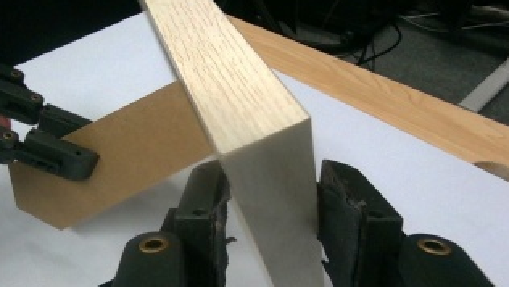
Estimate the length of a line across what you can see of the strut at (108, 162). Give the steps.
Real size ≈ 5.2 cm
Endpoints: (89, 124), (125, 197)
Size in the image = √((125 - 89)² + (197 - 124)²) = 81 px
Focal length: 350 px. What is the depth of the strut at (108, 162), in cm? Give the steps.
Depth = focal length × real size / size in the image = 350 × 5.2 / 81 = 22.5 cm
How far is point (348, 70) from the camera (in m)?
0.453
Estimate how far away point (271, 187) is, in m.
0.080
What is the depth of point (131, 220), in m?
0.298
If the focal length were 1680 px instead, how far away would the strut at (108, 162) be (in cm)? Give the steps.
Depth = focal length × real size / size in the image = 1680 × 5.2 / 81 = 107.9 cm
